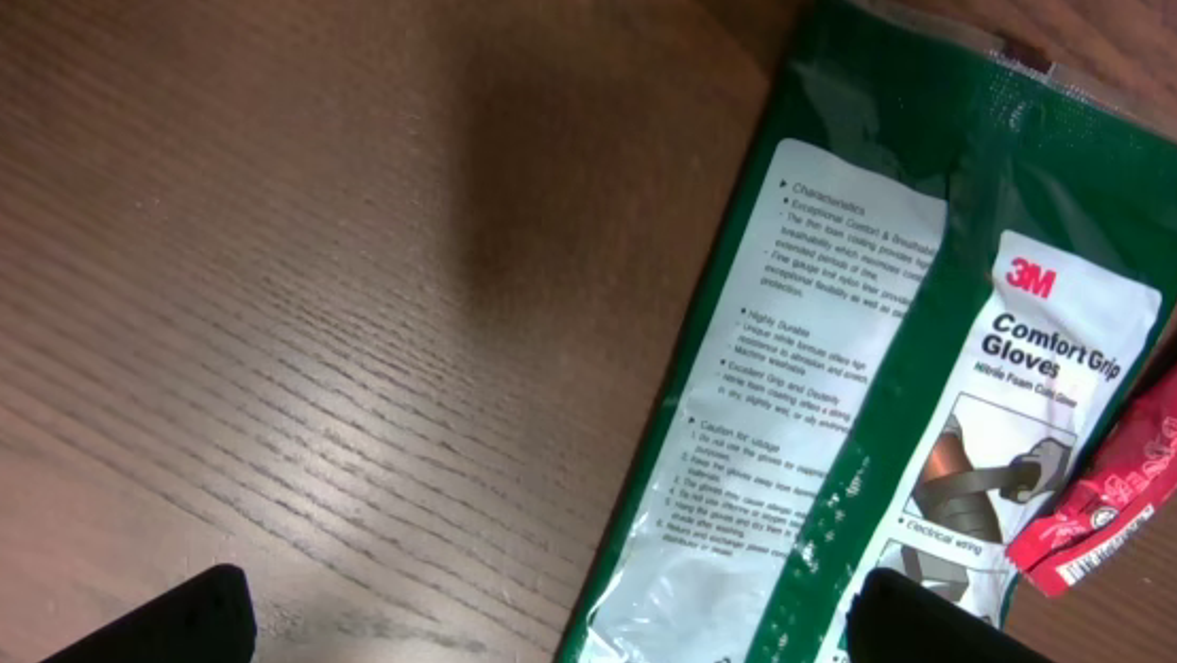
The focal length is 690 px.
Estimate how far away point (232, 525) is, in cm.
20.6
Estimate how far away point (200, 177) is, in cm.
18.5
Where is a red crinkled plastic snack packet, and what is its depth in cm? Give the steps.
Location: (1163, 438)
Edges: (1108, 438), (1172, 494)
Apparent span = √((1172 - 1108)² + (494 - 438)²) = 85 px
Actual span ≈ 2.5 cm
Depth = focal length × actual span / apparent span = 690 × 2.5 / 85 = 20.3 cm
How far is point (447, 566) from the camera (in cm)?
21.2
